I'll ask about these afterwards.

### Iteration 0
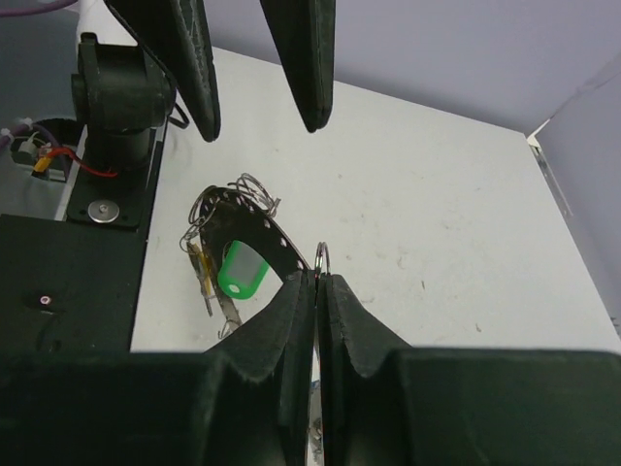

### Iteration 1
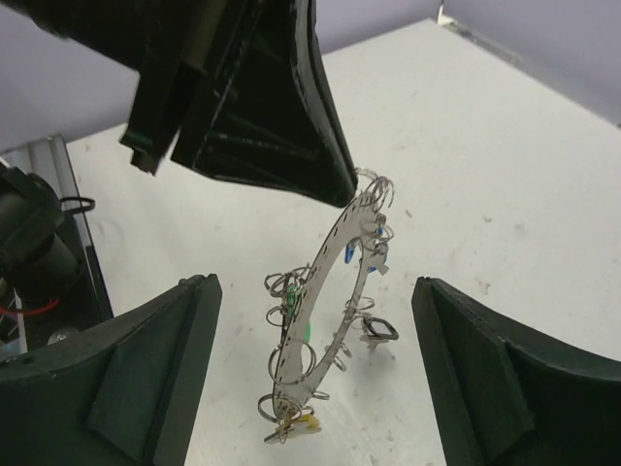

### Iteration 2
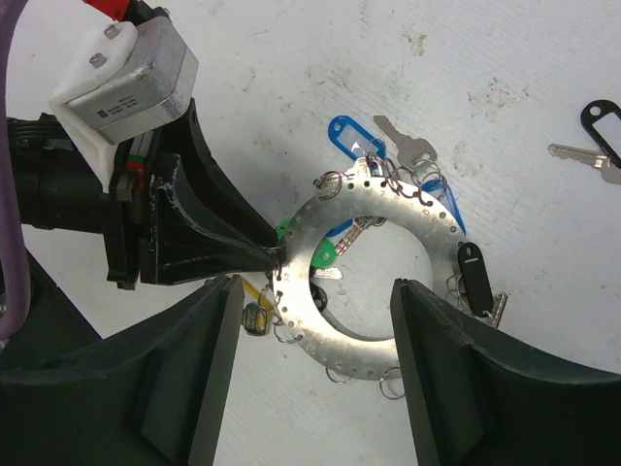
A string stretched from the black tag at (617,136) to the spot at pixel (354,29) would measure 0.19 m.
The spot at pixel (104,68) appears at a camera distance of 0.15 m.
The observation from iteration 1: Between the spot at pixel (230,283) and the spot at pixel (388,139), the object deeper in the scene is the spot at pixel (388,139).
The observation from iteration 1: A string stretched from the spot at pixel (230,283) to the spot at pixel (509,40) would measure 0.66 m.
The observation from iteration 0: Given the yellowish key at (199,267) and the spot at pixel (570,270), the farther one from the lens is the spot at pixel (570,270).
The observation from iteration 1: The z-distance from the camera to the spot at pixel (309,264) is 0.47 m.
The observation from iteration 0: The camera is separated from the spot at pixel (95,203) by 0.45 m.
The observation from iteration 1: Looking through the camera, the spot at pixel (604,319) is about 0.40 m away.
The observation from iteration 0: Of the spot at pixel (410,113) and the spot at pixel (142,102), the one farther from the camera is the spot at pixel (410,113).
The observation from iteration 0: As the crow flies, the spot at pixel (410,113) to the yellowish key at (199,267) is 0.51 m.
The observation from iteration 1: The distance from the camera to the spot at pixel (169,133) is 0.16 m.
